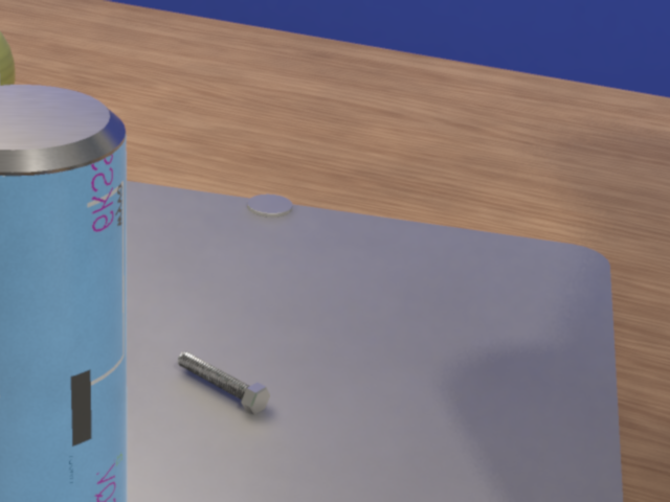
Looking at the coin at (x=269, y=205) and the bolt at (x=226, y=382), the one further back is the coin.
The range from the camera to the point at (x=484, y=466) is forty-one centimetres.
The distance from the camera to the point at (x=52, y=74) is seventy-three centimetres.
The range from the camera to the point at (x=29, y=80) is seventy-two centimetres.
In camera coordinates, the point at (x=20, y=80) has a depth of seventy-one centimetres.
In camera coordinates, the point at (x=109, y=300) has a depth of thirty-two centimetres.
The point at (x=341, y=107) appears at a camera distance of seventy-one centimetres.
